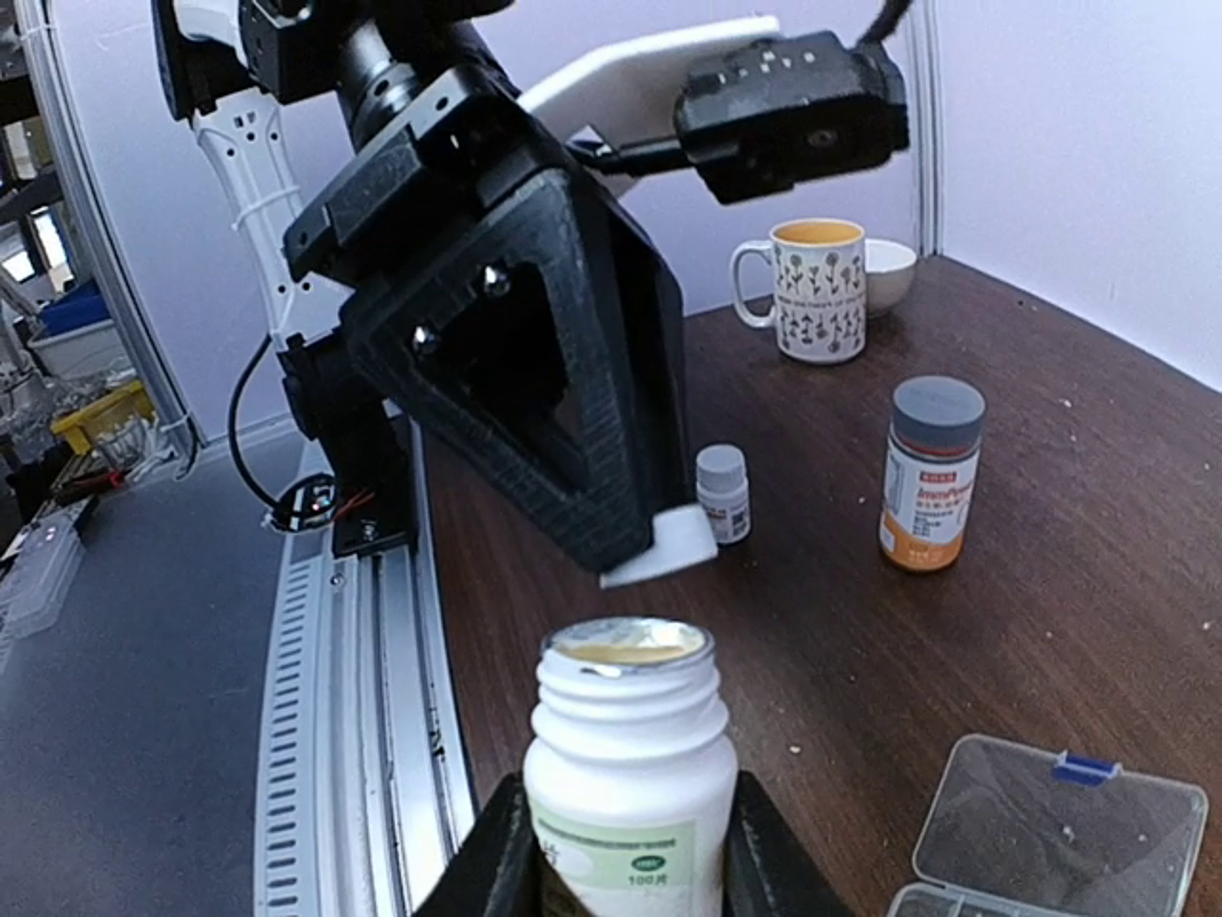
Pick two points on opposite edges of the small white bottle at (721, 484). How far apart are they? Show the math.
Physical size ~ 6.5 cm
Endpoints: (719, 443), (726, 544)
Size in pixels = sqrt((726 - 719)**2 + (544 - 443)**2) = 101 px
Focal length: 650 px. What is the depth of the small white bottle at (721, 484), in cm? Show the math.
Distance = focal length * physical size / size in pixels = 650 * 6.5 / 101 = 41.8 cm
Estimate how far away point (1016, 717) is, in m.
0.265
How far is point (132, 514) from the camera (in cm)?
56.8
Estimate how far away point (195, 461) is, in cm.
63.9
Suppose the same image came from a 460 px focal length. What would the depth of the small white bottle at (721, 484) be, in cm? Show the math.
Distance = focal length * physical size / size in pixels = 460 * 6.5 / 101 = 29.6 cm
